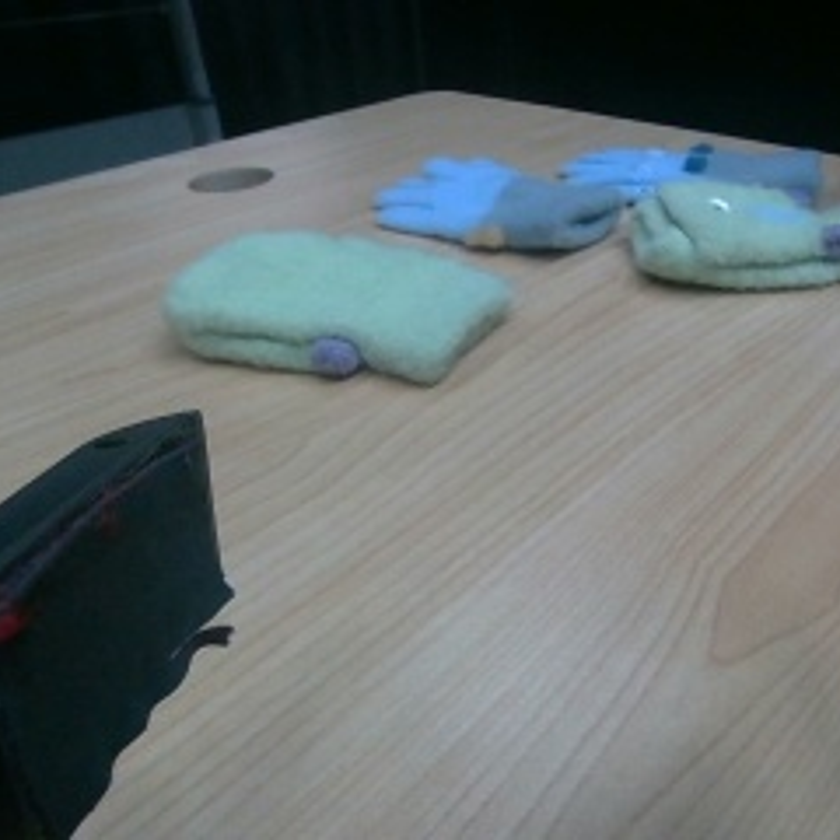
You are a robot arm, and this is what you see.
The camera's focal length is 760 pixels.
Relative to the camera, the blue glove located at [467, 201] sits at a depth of 14.6 inches.
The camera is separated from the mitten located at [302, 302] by 10.1 inches.
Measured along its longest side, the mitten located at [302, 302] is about 4.4 inches.
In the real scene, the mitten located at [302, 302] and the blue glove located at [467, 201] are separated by 5.6 inches, point to point.
